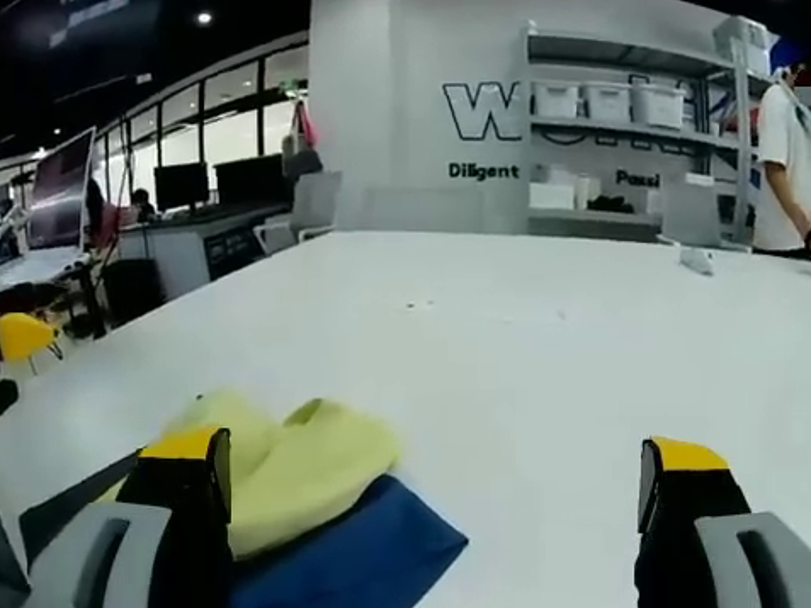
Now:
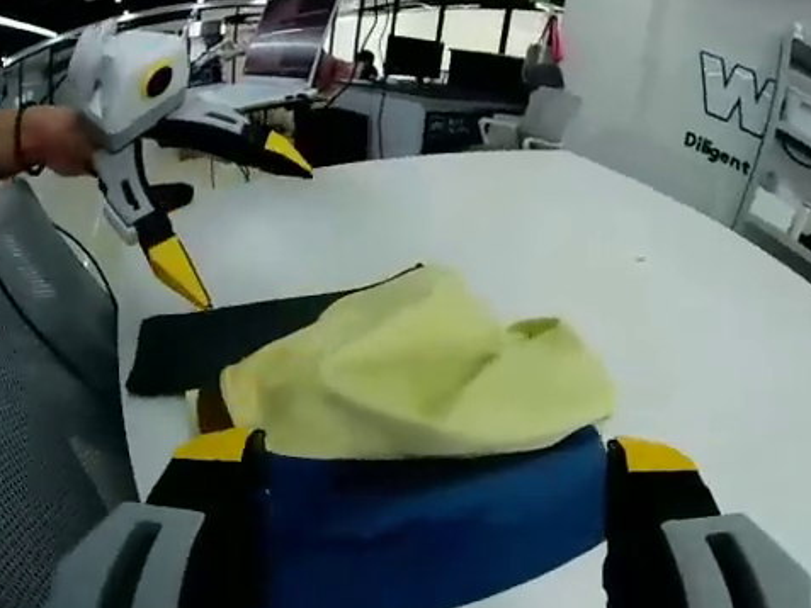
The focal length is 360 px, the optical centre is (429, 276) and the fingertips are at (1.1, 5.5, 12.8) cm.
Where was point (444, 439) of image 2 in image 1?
[242, 537]
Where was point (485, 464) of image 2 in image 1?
[302, 542]
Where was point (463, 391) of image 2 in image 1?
[244, 489]
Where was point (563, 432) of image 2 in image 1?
[357, 490]
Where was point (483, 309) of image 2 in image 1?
[258, 415]
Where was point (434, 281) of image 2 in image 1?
[208, 406]
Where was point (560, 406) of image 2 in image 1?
[342, 470]
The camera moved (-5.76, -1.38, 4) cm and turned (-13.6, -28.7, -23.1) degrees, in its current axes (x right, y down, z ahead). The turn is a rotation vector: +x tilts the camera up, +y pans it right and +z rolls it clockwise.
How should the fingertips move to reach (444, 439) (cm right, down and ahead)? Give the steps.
Match in image 1: (242, 537)
Lens distortion: too large to triangulate
Depth by eye ≈ 15.1 cm
Right of the camera ≈ 0.7 cm
Down from the camera ≈ 7.4 cm
From the fingertips = (right, down, depth) - fingertips = (0.7, 7.4, 15.1) - (1.1, 5.5, 12.8) = (-0.4, 1.9, 2.3) cm
Would the fingertips close on that exact spot? no
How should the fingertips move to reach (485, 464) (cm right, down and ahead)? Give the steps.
Match in image 1: (302, 542)
Lens distortion: too large to triangulate
Depth by eye ≈ 17.3 cm
Right of the camera ≈ 3.0 cm
Down from the camera ≈ 10.2 cm
From the fingertips = (right, down, depth) - fingertips = (3.0, 10.2, 17.3) - (1.1, 5.5, 12.8) = (1.9, 4.7, 4.5) cm
Would the fingertips close on that exact spot? no
